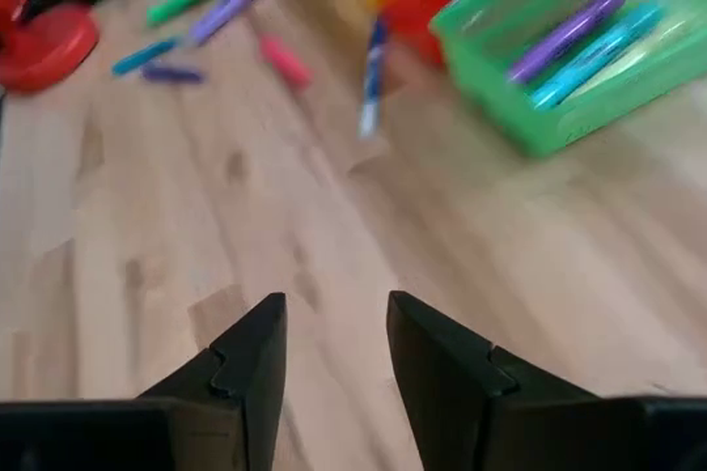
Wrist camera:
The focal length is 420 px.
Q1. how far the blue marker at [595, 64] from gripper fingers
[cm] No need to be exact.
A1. Around 26 cm

